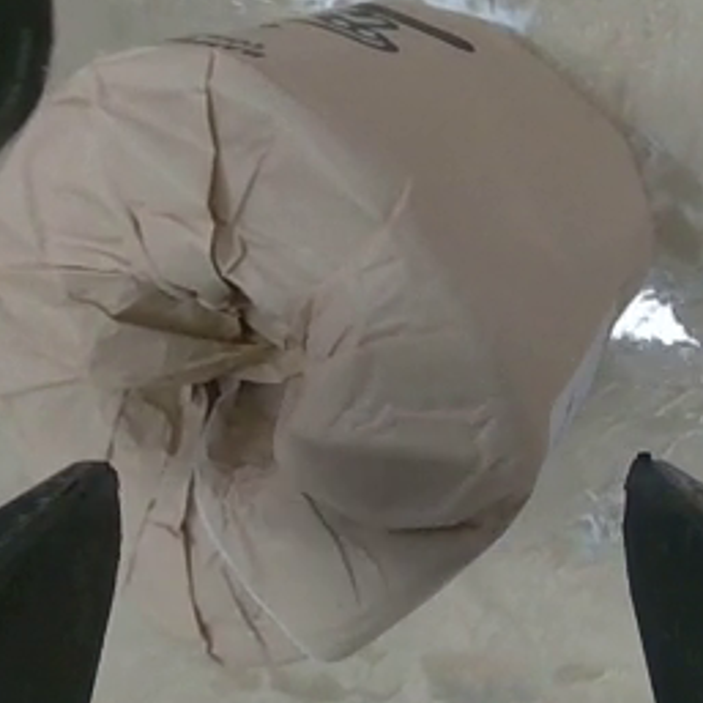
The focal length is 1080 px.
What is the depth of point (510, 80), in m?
0.223
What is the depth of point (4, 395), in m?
0.195
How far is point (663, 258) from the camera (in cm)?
26.1
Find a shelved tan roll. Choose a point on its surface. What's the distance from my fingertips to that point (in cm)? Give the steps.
Where the fingertips would meet: at (367, 485), depth ≈ 14.9 cm
Shelved tan roll: at (310, 269), depth ≈ 16.2 cm
Forward = object depth - fingertip depth = 16.2 - 14.9 = 1.3 cm
Right of the fingertips ≈ -0.9 cm
Down from the fingertips ≈ -3.1 cm
Total distance = √(forward² + right² + down²) = √(1.3² + (-0.9)² + (-3.1)²) = 3.5 cm
